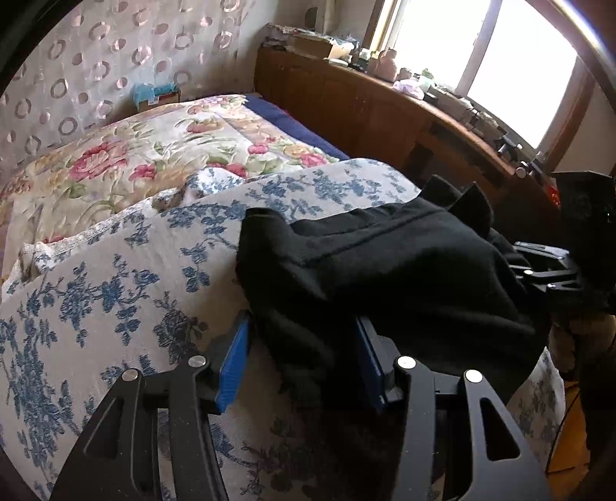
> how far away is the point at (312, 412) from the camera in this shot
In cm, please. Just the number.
9.8
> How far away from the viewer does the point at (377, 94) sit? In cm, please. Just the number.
98.6
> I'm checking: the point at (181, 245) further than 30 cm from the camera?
No
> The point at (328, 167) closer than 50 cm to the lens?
Yes
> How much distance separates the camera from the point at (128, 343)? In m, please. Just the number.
0.096
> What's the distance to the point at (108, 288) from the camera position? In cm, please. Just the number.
10.9
